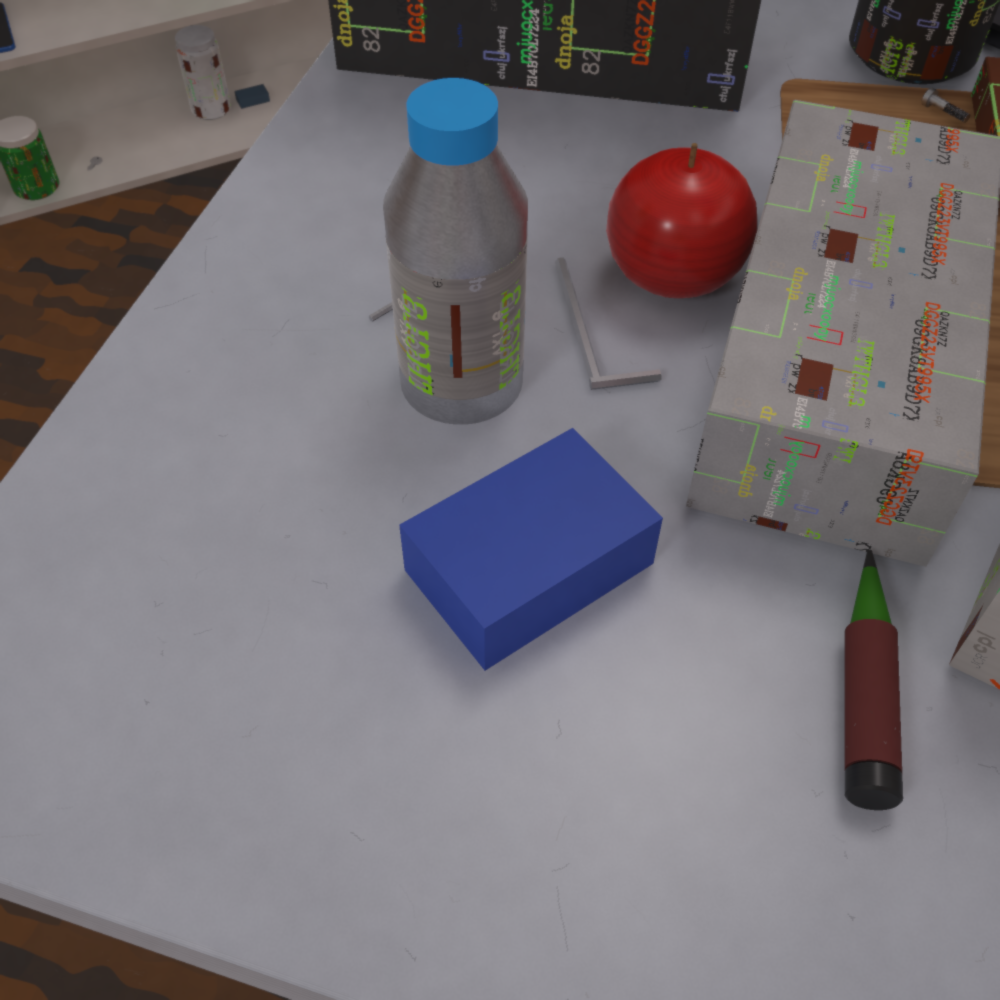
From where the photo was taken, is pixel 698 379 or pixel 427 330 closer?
pixel 427 330

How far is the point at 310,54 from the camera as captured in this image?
2168 millimetres

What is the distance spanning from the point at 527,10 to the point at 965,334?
0.290m

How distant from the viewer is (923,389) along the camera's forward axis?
0.381 m

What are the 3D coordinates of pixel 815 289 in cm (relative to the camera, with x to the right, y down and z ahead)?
(11.8, -7.9, 41.2)

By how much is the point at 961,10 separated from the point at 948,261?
0.217 metres

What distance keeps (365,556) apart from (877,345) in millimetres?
201

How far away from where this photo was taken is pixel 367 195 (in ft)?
1.764

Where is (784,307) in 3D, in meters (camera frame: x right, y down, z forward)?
(0.105, -0.071, 0.406)

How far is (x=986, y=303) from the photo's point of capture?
1.337 feet

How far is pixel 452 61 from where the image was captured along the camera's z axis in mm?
586

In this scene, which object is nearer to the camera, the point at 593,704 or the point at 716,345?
the point at 593,704

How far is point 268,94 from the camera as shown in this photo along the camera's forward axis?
2.070 m

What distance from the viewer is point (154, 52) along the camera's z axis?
6.641ft

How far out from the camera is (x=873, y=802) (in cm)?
34.5

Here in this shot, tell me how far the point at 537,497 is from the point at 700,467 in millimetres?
61

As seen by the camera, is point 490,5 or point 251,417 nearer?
point 251,417

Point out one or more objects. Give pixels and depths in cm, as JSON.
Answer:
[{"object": "box", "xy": [859, 337], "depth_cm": 39.7}, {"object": "block", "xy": [529, 546], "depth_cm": 37.7}]
